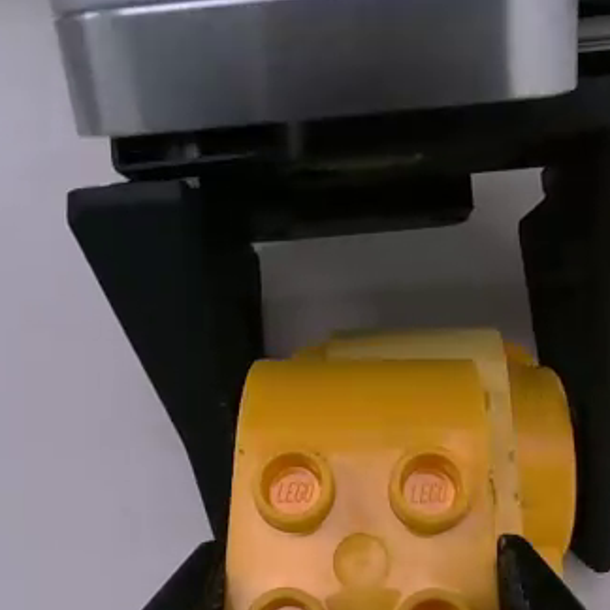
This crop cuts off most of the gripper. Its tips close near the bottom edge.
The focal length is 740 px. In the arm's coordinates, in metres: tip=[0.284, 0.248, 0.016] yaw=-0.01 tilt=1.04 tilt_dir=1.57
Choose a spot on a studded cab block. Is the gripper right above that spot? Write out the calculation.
Studded cab block: at (362, 561)
Going straight down, the gripper lands at: (359, 580)
Offset right in the image ≈ 0.000 m
Offset up in the image ≈ -0.001 m
Image right, in the arm's axes = (cos(yaw), sin(yaw)) = (cos(-0.01), sin(-0.01)) = (1.000, -0.010)
Image up, in the arm's axes = (-sin(yaw), cos(yaw)) = (0.010, 1.000)
Move = offset right × image right + offset up × image up = 0.000 × (1.000, -0.010) + (-0.001) × (0.010, 1.000) = (0.000, -0.001) m
Target = tip + move = (0.284, 0.248) + (0.000, -0.001) = (0.284, 0.247) m
Distance to move = √(0.000² + (-0.001)²) = 0.001 m
Lined up (within 0.02 m)? 0.001 < 0.02, so yes
